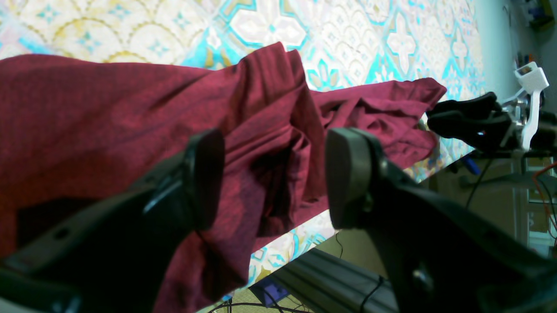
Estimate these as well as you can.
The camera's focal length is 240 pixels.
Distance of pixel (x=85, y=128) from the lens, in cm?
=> 13.3 cm
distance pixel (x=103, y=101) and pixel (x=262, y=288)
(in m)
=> 0.408 m
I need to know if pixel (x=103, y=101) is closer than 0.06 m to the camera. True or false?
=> false
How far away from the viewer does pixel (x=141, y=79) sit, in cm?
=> 14.9 cm
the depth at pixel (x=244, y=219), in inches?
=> 6.9 in
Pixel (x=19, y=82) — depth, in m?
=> 0.121 m
